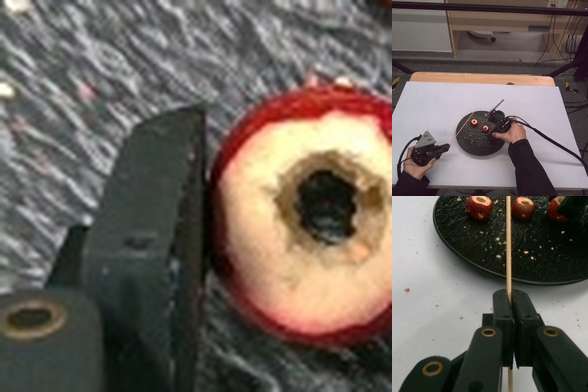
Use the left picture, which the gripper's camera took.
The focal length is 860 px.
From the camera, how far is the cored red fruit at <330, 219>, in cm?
Around 10.3 cm.
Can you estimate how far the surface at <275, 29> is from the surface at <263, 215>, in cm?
Around 4.4 cm.
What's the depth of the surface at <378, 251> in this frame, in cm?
Around 8.9 cm.
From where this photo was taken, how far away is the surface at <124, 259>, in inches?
Around 2.8 in.
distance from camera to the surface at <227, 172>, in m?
Around 0.094 m.
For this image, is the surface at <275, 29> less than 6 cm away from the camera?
Nope.
